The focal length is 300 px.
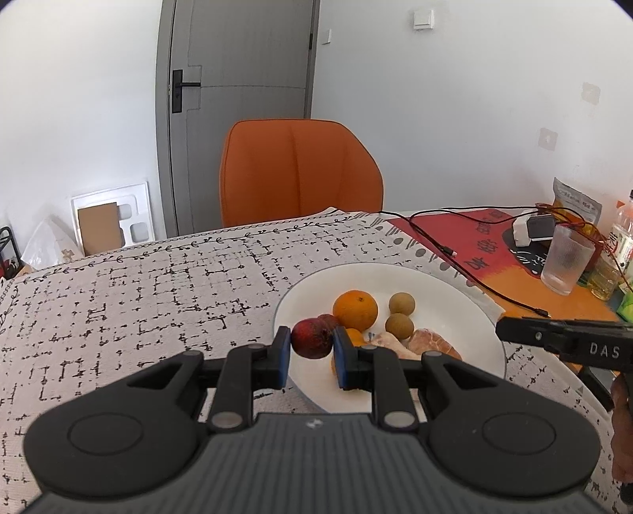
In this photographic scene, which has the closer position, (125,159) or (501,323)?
(501,323)

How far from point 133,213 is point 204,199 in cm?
41.3

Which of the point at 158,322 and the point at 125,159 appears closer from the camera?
the point at 158,322

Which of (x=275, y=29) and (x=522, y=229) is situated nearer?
(x=522, y=229)

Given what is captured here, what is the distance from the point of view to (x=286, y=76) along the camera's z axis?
4.623 feet

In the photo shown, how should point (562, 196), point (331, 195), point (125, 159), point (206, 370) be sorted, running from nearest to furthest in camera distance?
point (206, 370) → point (562, 196) → point (331, 195) → point (125, 159)

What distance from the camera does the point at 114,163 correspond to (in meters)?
1.201

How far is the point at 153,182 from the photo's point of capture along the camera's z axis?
1.362 metres

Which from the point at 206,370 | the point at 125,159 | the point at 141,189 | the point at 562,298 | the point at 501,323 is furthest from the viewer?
the point at 141,189

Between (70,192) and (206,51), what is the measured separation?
1.020 meters

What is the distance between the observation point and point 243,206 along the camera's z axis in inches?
24.75

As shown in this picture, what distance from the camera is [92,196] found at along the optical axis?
1.195 m

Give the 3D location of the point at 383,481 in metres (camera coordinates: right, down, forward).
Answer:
(0.012, 0.039, 0.041)

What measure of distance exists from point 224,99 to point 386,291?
57.55 inches

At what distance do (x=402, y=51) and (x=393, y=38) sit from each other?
8.4 cm

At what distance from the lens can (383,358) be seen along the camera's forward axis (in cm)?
9.4

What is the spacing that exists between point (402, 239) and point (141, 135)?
141.5cm

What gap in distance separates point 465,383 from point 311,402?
114 millimetres

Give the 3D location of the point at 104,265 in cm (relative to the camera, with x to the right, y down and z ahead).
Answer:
(-29.3, 0.1, 33.6)

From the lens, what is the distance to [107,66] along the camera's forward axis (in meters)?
0.923

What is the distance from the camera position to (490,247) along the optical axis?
499 millimetres

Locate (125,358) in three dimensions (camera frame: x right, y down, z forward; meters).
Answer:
(-0.169, 0.084, 0.214)

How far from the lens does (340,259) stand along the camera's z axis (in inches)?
15.47
